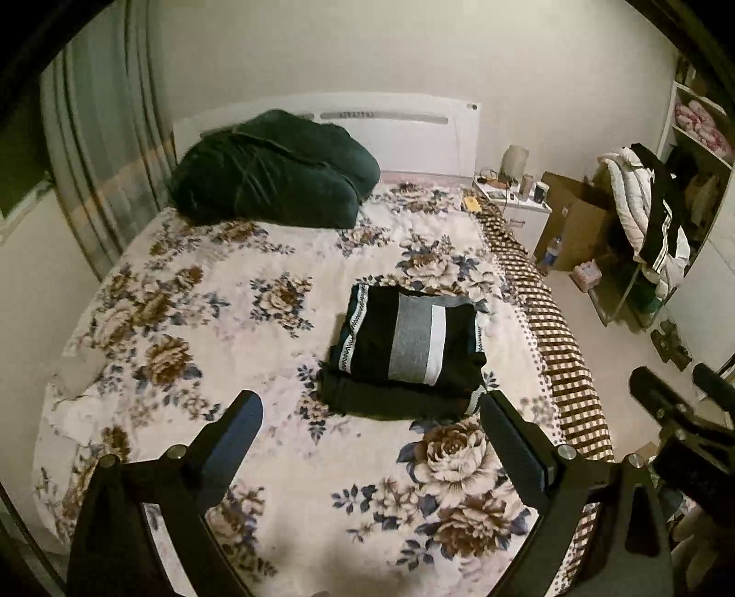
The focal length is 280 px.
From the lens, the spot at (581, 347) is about 1.22 meters away.
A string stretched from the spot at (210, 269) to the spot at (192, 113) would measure 1.15 meters.
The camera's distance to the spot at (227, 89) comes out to 1.02 meters.
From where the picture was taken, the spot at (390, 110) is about 1.19 meters away.
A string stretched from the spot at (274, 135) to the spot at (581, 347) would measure 1.82 meters.
